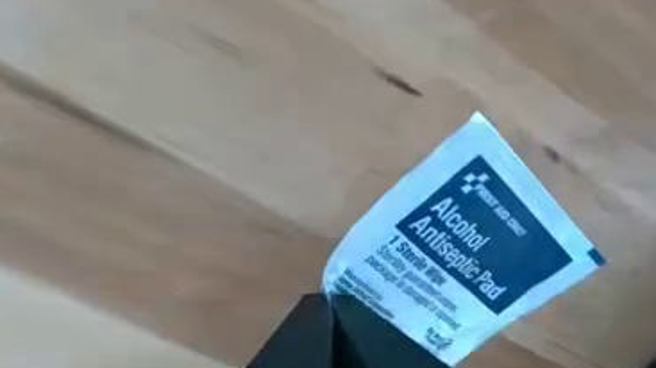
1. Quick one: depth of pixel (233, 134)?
12.8 cm
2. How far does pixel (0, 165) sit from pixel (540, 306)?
13.6 cm
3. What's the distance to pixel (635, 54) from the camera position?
13.2 cm
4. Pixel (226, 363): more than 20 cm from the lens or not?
nope
